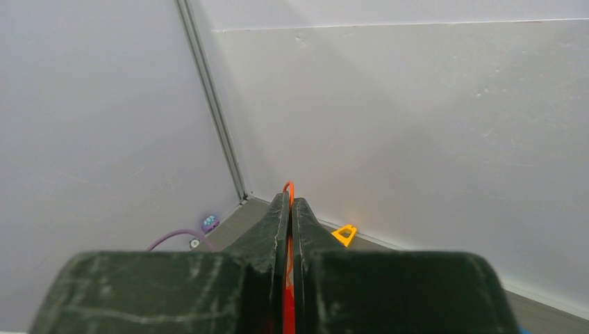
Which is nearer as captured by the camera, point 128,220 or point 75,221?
point 75,221

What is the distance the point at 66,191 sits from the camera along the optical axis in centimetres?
70.5

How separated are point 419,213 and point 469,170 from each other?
0.602ft

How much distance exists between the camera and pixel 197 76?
3.023 feet

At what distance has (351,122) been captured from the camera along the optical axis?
28.86 inches

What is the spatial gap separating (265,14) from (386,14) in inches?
11.62

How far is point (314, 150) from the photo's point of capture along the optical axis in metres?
0.855

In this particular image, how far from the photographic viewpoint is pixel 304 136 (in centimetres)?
85.0

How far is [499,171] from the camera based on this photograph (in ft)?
1.951

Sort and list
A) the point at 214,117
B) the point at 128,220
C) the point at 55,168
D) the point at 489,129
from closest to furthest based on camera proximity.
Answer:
the point at 489,129, the point at 55,168, the point at 128,220, the point at 214,117

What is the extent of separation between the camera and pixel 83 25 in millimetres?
662

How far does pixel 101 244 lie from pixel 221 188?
417mm

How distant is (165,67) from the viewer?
0.832 meters

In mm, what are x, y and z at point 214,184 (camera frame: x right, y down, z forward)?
(-293, 60, 1074)

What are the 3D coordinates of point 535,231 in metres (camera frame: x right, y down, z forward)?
(0.495, 0.131, 0.614)

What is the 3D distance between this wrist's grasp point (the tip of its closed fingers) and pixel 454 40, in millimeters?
523

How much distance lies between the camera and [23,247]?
662 millimetres

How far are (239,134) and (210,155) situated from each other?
0.123 metres

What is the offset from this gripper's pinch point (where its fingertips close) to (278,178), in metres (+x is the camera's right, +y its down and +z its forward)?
(-0.058, 0.019, 0.871)

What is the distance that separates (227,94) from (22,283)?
690mm

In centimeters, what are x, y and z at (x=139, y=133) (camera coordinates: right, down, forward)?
(-42.8, -9.3, 81.4)

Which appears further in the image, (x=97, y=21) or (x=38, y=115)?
(x=97, y=21)

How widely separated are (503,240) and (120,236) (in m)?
0.972

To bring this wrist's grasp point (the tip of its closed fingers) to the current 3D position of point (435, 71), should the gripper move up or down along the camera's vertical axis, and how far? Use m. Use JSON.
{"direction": "up", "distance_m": 0.199}

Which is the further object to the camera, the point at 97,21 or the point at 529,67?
the point at 97,21

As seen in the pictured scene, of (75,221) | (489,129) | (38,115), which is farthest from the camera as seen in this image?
(75,221)

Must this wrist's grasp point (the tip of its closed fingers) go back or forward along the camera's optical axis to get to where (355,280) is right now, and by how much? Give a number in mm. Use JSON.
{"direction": "back", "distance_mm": 117}
